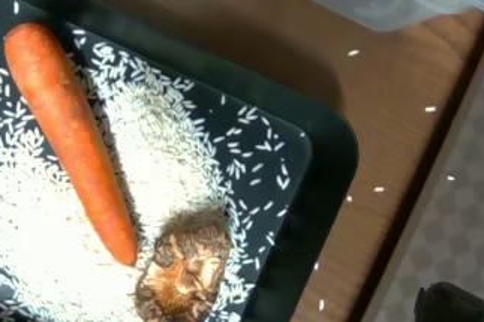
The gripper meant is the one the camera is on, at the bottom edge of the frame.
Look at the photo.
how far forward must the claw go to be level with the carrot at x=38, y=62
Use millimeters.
160 mm

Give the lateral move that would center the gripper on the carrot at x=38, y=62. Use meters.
0.073 m left

